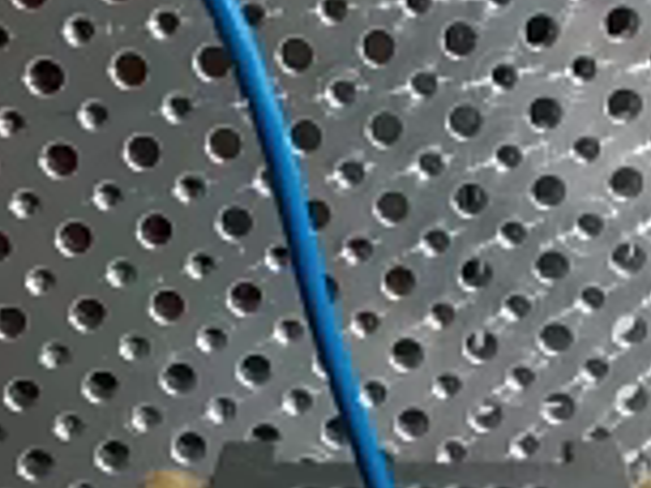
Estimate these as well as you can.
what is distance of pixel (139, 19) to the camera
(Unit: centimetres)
approx. 31.5 centimetres
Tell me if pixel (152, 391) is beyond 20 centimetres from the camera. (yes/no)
yes
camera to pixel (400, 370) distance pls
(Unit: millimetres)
approx. 340 millimetres
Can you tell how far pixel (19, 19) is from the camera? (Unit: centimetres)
approx. 31.4 centimetres
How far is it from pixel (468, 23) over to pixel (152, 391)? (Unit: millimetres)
approx. 125 millimetres
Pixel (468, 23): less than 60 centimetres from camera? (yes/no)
yes
